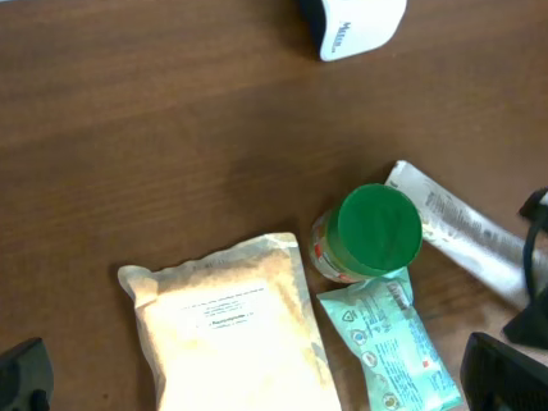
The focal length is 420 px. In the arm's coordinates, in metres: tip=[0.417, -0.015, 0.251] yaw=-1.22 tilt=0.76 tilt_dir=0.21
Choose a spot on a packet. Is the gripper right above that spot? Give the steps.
Packet: at (228, 330)
Where the gripper would land: (216, 344)
Offset right in the image ≈ 0.009 m
Offset up in the image ≈ 0.010 m
Image right, in the arm's axes = (cos(yaw), sin(yaw)) = (cos(-1.22), sin(-1.22)) = (0.344, -0.939)
Image up, in the arm's axes = (-sin(yaw), cos(yaw)) = (0.939, 0.344)
Move = offset right × image right + offset up × image up = 0.009 × (0.344, -0.939) + 0.010 × (0.939, 0.344) = (0.012, -0.005) m
Target = tip + move = (0.417, -0.015) + (0.012, -0.005) = (0.429, -0.020) m
Distance to move = √(0.012² + (-0.005)²) = 0.013 m
Lined up (within 0.02 m)? 0.013 < 0.02, so yes
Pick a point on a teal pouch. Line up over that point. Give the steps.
Teal pouch: at (414, 392)
Where the gripper would land: (216, 344)
Offset right in the image ≈ 0.153 m
Offset up in the image ≈ -0.035 m
Image right, in the arm's axes = (cos(yaw), sin(yaw)) = (cos(-1.22), sin(-1.22)) = (0.344, -0.939)
Image up, in the arm's axes = (-sin(yaw), cos(yaw)) = (0.939, 0.344)
Move = offset right × image right + offset up × image up = 0.153 × (0.344, -0.939) + (-0.035) × (0.939, 0.344) = (0.020, -0.156) m
Target = tip + move = (0.417, -0.015) + (0.020, -0.156) = (0.437, -0.171) m
Distance to move = √(0.020² + (-0.156)²) = 0.157 m
Lined up before moving (within 0.02 m)? 0.157 ≥ 0.02, so no
